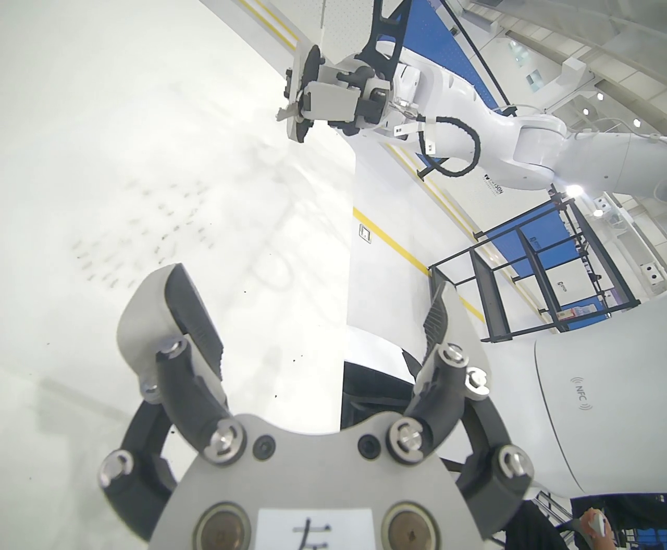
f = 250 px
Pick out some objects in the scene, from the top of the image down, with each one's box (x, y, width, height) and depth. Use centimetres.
blue panel: [404, 0, 94, 108]; 207.7 cm
blue panel: [487, 204, 91, 73]; 313.3 cm

